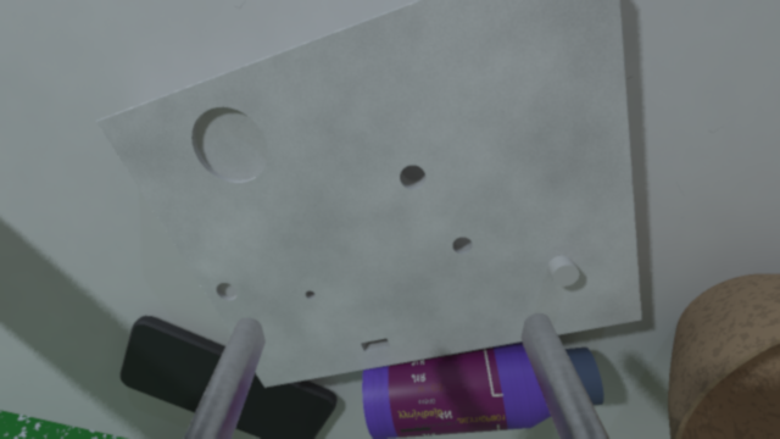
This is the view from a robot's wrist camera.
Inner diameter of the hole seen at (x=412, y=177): 1.1 cm
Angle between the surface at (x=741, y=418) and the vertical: 31°
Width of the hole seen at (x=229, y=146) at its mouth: 3.4 cm
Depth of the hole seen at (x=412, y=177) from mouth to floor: 1.2 cm
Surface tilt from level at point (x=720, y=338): 65°
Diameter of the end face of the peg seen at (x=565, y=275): 1.2 cm
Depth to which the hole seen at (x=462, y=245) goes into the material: 0.7 cm
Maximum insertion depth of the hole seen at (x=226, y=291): 0.4 cm
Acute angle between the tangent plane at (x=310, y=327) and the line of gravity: 90°
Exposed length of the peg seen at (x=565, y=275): 0.8 cm
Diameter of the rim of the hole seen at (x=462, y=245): 0.9 cm
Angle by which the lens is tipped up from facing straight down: 27°
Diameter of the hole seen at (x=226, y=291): 1.1 cm
